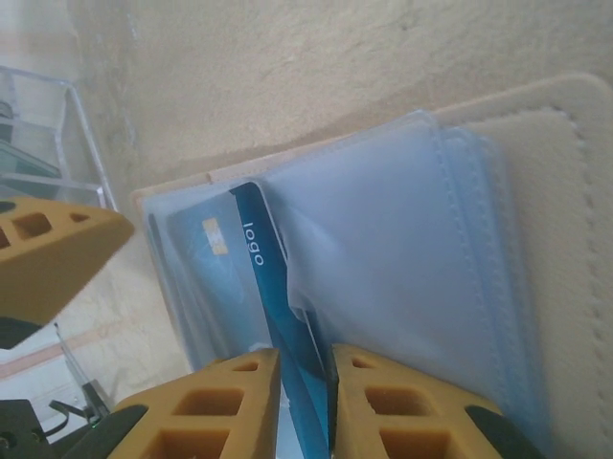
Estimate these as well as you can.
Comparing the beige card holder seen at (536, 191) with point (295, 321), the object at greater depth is point (295, 321).
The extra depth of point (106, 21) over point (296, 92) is 6.9 centimetres.
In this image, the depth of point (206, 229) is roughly 12.6 centimetres.
